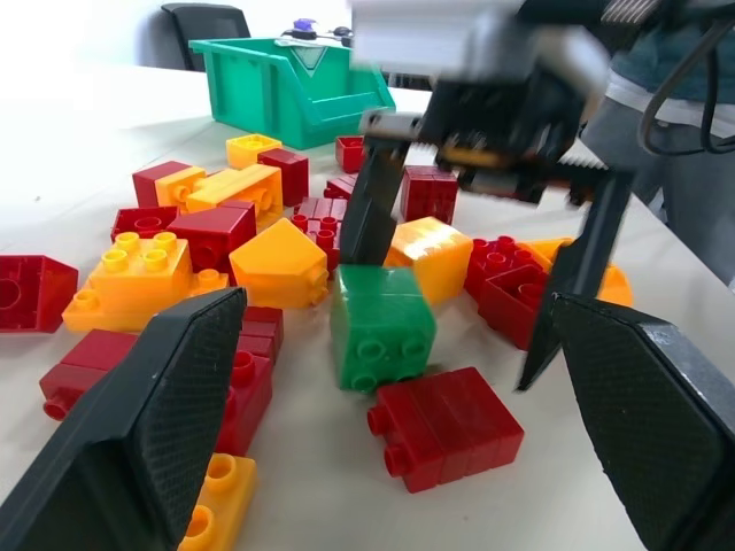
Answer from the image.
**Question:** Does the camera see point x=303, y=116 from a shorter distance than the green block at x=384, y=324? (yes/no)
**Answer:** No

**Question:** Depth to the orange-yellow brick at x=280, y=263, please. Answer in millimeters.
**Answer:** 193 millimeters

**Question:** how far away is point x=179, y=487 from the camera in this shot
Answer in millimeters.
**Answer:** 68 millimeters

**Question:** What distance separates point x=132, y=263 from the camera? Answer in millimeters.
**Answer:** 176 millimeters

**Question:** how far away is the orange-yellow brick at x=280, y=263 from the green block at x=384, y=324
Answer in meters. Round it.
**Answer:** 0.06 meters

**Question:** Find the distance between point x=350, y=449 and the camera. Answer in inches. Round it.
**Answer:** 6 inches

